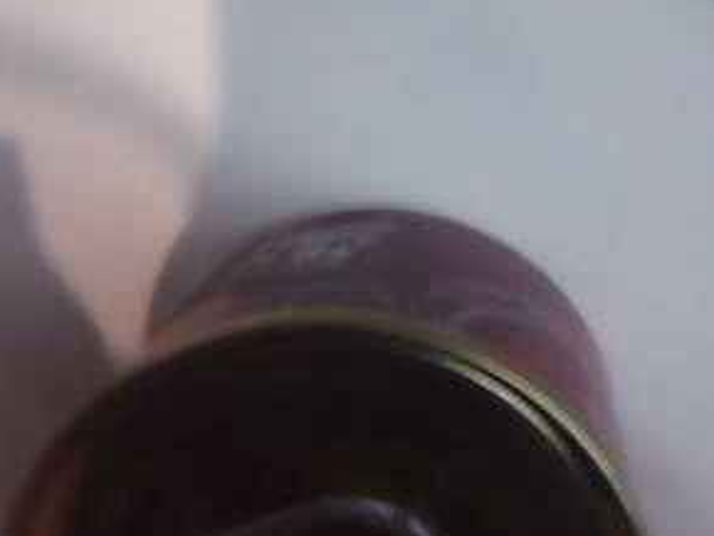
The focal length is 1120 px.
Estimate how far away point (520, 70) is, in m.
0.12
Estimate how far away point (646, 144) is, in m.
0.13
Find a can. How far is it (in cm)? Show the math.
Location: (347, 505)
Opposite edges: (38, 468), (618, 468)
Size in pixels = 618 − 38 = 580 px
Actual size ≈ 4.9 cm
Distance = focal length × actual size / size in pixels = 1120 × 4.9 / 580 = 9.5 cm
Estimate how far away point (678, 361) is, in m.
0.13
